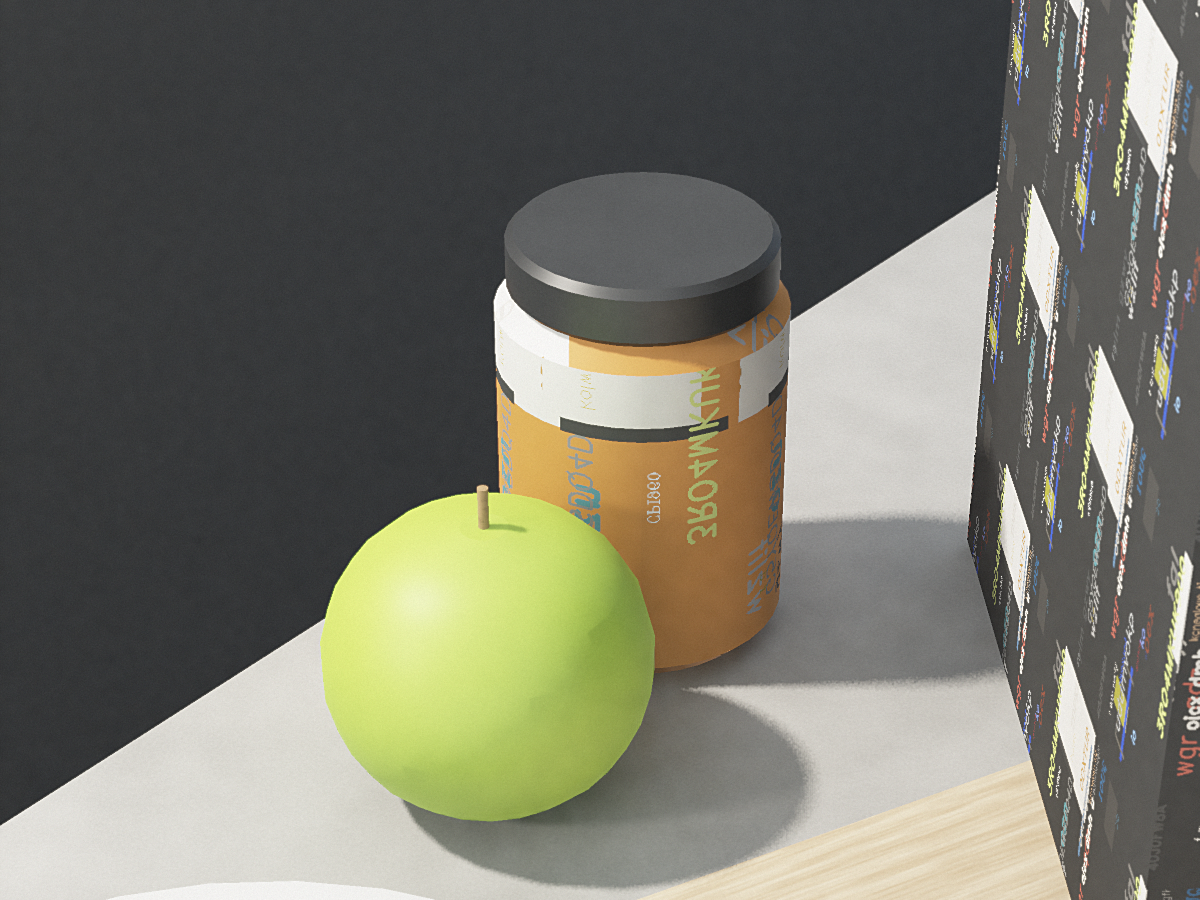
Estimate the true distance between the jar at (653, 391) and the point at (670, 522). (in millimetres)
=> 37
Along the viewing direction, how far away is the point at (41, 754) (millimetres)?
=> 947
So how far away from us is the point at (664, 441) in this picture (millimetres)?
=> 598
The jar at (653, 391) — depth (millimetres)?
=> 591
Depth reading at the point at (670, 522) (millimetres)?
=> 610
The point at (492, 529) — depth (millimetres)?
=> 568
